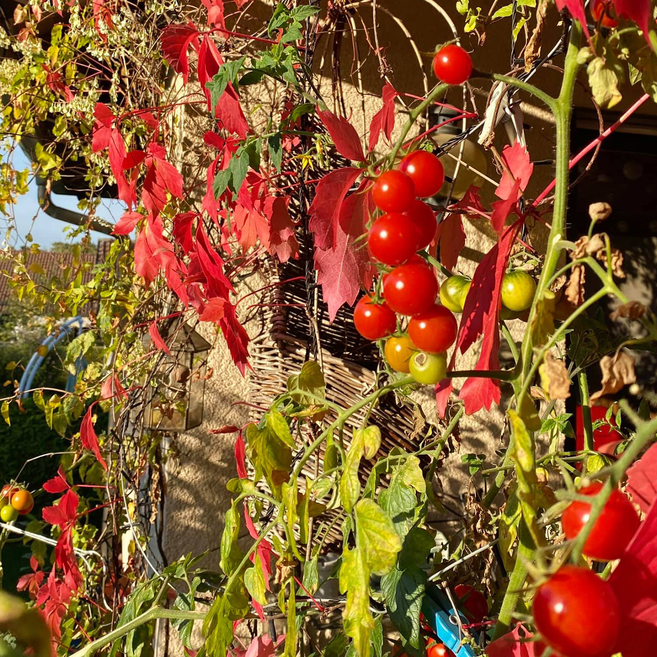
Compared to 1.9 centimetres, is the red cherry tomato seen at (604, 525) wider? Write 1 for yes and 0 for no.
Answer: 1
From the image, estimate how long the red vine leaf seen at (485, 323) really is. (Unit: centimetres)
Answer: 11.2 centimetres
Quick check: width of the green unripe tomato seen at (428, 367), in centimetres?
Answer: 2.1 centimetres
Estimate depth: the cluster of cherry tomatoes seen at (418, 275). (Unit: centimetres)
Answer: 49.5 centimetres
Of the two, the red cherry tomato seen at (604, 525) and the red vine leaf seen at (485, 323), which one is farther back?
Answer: The red vine leaf
